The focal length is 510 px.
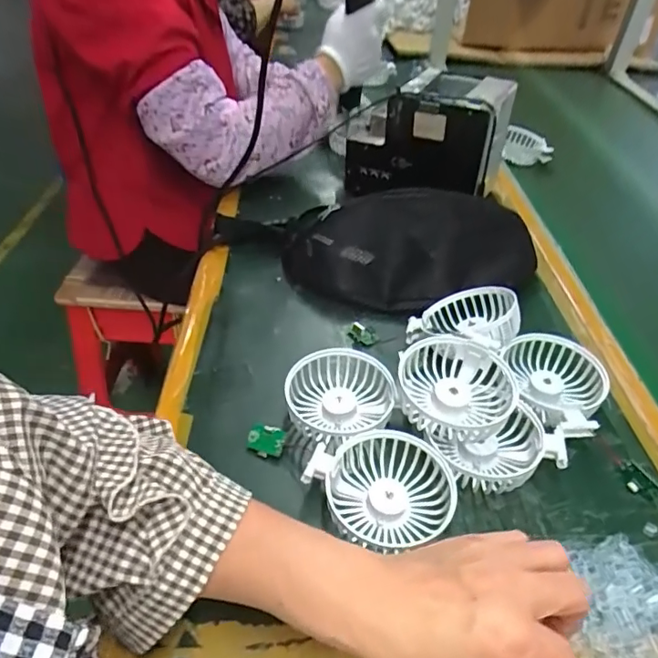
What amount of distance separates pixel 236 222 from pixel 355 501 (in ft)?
1.250

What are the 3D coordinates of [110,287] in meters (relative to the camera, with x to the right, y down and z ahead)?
(-0.404, -0.077, 0.950)

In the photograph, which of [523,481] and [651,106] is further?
[651,106]

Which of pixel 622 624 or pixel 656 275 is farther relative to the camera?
pixel 656 275

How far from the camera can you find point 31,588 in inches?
7.77

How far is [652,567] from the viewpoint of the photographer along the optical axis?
338mm

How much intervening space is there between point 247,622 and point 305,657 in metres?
0.041

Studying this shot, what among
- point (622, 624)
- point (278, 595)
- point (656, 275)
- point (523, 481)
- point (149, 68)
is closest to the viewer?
point (278, 595)

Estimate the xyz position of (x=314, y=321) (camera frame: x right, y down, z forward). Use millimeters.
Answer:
(-15, -8, 536)

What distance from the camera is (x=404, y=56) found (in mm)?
1255

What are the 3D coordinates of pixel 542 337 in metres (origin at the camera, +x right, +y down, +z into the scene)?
(0.197, 0.008, 0.474)

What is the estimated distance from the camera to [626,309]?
3.864ft

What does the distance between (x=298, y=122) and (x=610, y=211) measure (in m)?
0.748

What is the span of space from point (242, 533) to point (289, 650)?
0.271 feet

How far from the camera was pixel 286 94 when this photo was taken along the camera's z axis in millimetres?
751

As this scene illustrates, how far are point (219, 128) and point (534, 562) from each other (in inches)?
24.49

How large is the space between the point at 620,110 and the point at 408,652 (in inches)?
49.51

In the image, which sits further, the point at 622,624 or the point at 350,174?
the point at 350,174

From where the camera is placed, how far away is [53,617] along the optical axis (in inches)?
7.72

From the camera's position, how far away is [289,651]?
30.8 centimetres

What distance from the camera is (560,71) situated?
121.3 cm

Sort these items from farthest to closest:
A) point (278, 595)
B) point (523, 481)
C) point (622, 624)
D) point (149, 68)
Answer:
1. point (149, 68)
2. point (523, 481)
3. point (622, 624)
4. point (278, 595)

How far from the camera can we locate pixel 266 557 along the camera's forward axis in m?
0.286
